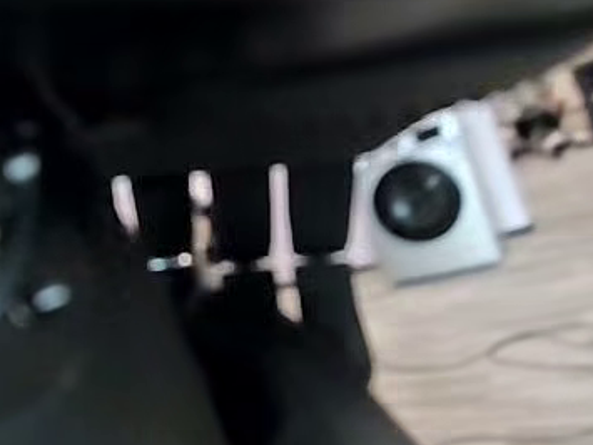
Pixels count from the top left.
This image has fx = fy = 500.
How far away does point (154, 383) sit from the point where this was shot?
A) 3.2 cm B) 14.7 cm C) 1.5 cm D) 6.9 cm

D)

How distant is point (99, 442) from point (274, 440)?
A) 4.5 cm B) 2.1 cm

A)

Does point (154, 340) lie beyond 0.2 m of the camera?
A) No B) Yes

A)

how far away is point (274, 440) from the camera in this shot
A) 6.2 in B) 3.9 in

B)

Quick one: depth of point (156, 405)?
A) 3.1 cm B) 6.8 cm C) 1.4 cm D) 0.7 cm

B)

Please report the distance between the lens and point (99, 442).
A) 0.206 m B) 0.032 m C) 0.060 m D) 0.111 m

C)

